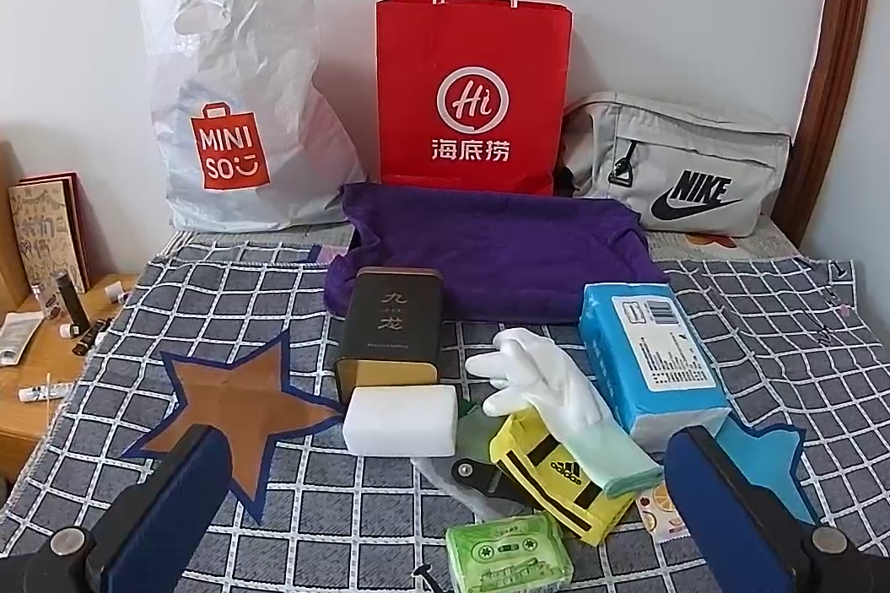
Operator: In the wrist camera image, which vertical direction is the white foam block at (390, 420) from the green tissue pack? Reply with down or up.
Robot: up
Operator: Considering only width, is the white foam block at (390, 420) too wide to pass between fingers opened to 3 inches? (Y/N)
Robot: N
